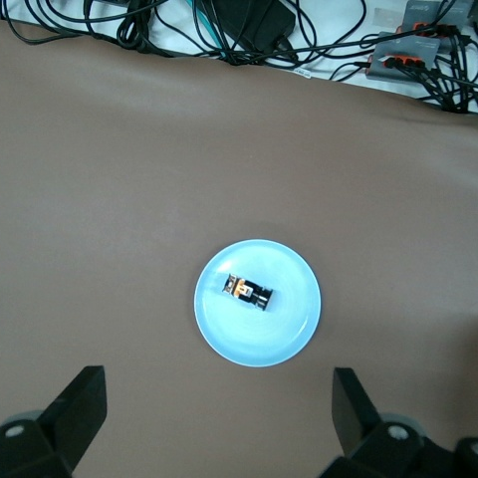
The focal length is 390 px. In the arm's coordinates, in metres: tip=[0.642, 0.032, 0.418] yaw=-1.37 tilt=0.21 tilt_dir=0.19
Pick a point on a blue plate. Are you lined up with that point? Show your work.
Blue plate: pixel (250, 336)
Going straight down, the gripper lands at: (236, 318)
Gap right in the picture ≈ 0.020 m
Gap up in the picture ≈ -0.027 m
Picture right, in the arm's axes = (cos(yaw), sin(yaw)) = (cos(-1.37), sin(-1.37)) = (0.199, -0.980)
Picture up, in the arm's axes = (-sin(yaw), cos(yaw)) = (0.980, 0.199)
Move = gap right · picture right + gap up · picture up = 0.020 · (0.199, -0.980) + (-0.027) · (0.980, 0.199) = (-0.022, -0.025) m
Target = tip + move = (0.642, 0.032) + (-0.022, -0.025) = (0.620, 0.007) m
Length of the move = √((-0.022)² + (-0.025)²) = 0.033 m
Lined up (within 0.02 m)? 0.033 ≥ 0.02, so no
